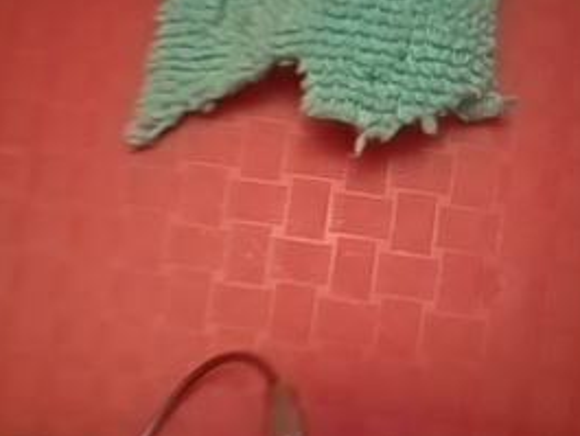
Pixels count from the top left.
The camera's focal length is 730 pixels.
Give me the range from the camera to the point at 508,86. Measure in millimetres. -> 118 millimetres
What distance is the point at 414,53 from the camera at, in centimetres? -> 11 centimetres
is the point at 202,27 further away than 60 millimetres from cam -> Yes
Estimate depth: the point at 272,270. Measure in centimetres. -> 11 centimetres
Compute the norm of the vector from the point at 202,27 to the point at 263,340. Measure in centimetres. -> 5 centimetres
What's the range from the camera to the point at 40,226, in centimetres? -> 12 centimetres
